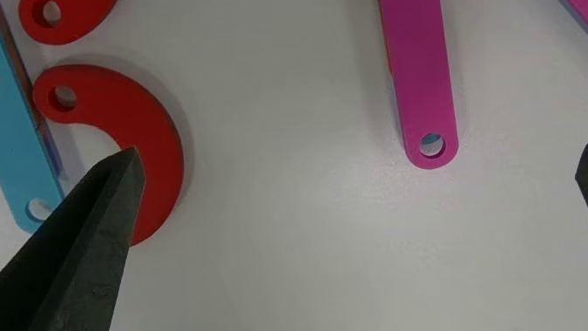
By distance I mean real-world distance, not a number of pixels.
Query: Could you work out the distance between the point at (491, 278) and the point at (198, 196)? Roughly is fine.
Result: roughly 126 mm
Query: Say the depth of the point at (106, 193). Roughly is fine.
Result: roughly 105 mm
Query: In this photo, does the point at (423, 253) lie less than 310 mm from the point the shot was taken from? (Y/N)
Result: Y
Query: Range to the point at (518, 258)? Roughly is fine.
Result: roughly 229 mm
